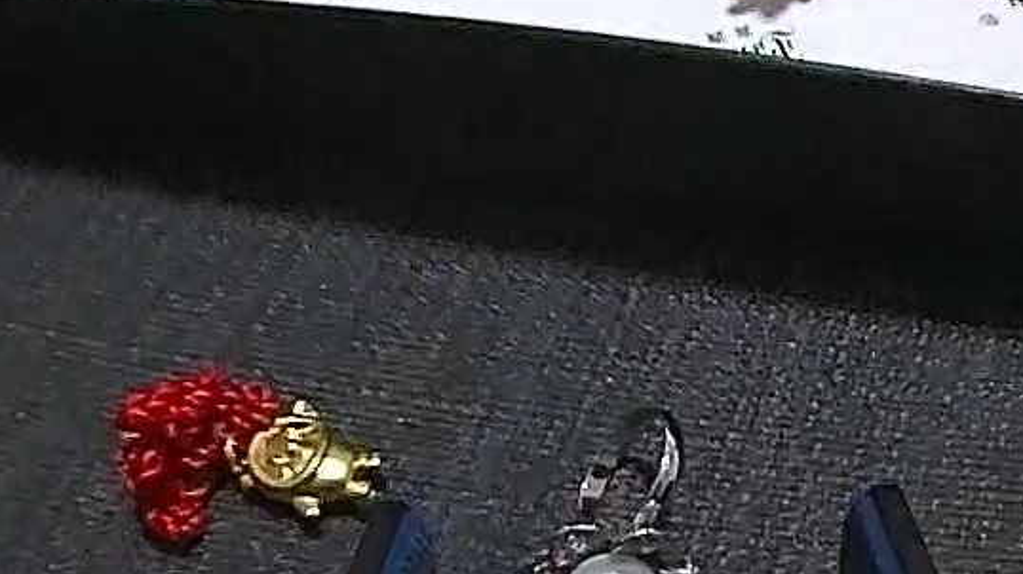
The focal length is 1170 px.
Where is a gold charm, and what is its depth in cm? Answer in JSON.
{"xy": [301, 464], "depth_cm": 14.2}
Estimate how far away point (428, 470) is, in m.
0.148
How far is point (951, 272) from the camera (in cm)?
16.2
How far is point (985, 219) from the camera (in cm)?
15.3
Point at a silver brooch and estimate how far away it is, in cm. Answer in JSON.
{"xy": [607, 567], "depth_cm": 12.4}
